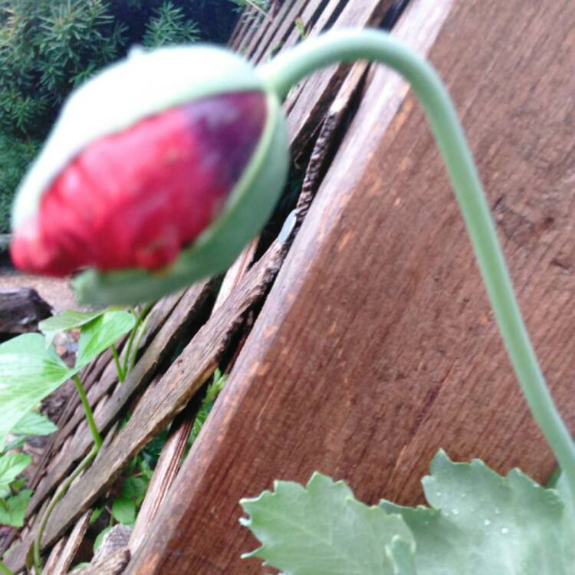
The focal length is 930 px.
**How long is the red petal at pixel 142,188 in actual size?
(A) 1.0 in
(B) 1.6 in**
B

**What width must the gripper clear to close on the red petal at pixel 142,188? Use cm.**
1.8 cm

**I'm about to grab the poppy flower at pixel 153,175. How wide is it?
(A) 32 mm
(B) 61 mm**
A

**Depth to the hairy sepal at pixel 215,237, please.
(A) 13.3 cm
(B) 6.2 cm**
A

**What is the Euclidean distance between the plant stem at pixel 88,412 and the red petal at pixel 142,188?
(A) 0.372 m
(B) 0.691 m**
A

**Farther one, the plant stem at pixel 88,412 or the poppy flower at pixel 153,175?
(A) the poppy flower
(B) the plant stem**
B

